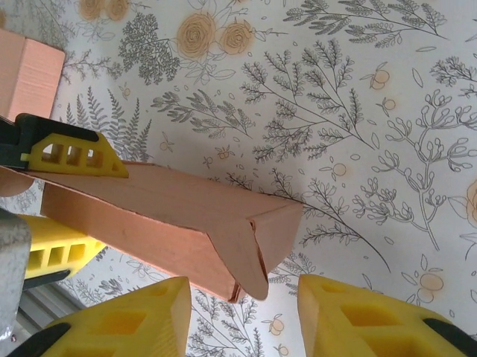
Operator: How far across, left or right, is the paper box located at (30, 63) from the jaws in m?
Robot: left by 0.220 metres
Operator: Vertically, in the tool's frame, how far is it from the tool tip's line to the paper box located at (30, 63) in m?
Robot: up by 0.053 metres
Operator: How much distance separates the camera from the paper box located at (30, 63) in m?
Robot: 0.303 metres
